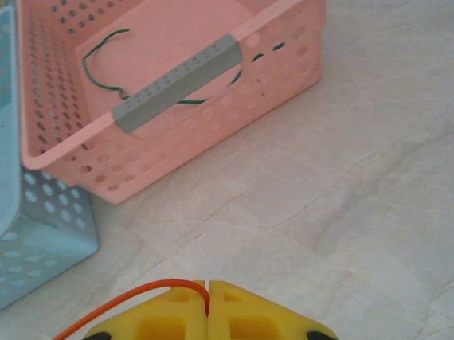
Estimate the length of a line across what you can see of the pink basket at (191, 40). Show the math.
Real span ≈ 20.3 cm
Opposite edges: (21, 95), (295, 95)
Span in the image = 295 - 21 = 274 px
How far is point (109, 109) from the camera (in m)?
0.315
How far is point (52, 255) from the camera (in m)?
0.212
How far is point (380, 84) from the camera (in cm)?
21.5
